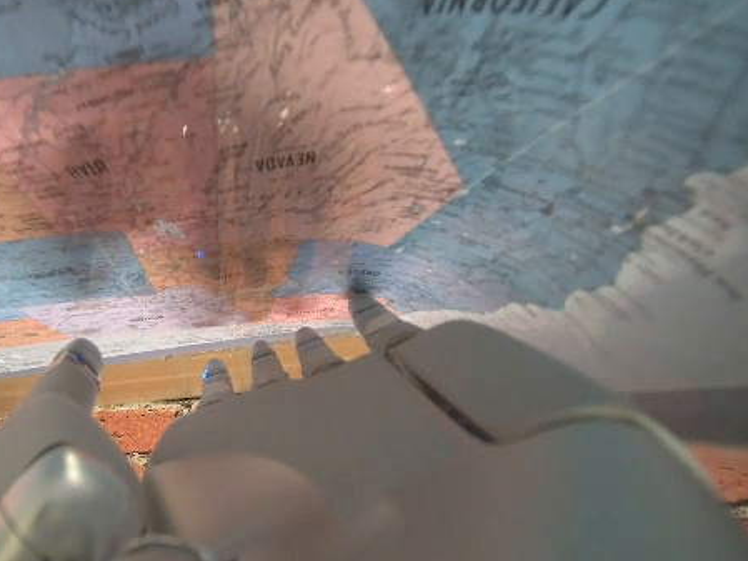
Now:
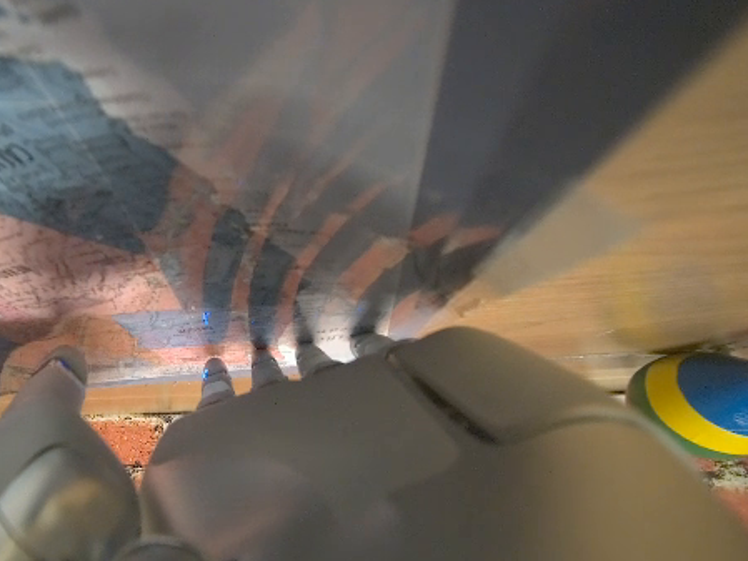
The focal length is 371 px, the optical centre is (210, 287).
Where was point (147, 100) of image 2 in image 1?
out of view
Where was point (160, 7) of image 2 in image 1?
out of view
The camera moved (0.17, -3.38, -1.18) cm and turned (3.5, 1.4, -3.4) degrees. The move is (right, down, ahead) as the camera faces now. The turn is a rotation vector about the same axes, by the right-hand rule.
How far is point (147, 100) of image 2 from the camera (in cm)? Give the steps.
Match in image 1: out of view, so can't triangulate
Depth ≈ 4.0 cm
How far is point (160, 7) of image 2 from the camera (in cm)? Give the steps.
Match in image 1: out of view, so can't triangulate
Depth ≈ 3.2 cm
